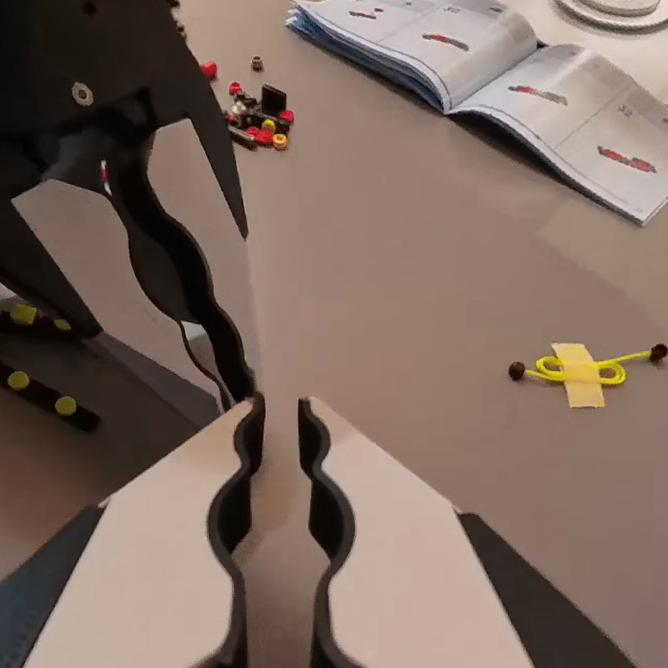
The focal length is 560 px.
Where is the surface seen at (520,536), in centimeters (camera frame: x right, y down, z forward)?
(7.1, 8.0, 21.1)

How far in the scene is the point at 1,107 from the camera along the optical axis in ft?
0.49

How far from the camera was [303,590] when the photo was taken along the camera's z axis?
187 millimetres

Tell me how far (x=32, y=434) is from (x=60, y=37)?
0.449 feet

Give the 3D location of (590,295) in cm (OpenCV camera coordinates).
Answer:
(12.4, -1.2, 29.8)

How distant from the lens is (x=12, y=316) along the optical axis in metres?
0.24

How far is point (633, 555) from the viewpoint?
0.21 meters

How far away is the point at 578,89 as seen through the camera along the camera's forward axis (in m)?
0.39

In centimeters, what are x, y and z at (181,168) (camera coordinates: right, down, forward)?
(-4.9, -4.8, 18.6)

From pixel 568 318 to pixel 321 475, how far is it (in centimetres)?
22.0

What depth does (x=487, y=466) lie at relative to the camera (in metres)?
0.23

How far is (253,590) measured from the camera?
0.18 m

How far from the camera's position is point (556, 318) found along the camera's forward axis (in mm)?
286

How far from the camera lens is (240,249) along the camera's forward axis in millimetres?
199
